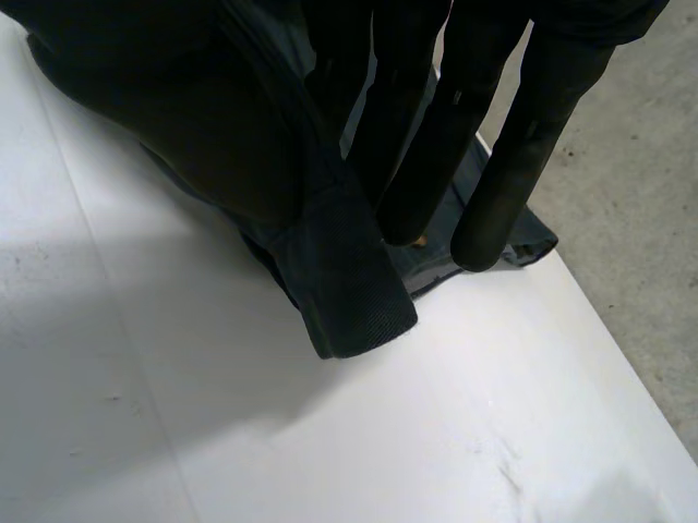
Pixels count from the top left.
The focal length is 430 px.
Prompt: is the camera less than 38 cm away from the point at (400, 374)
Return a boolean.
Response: true

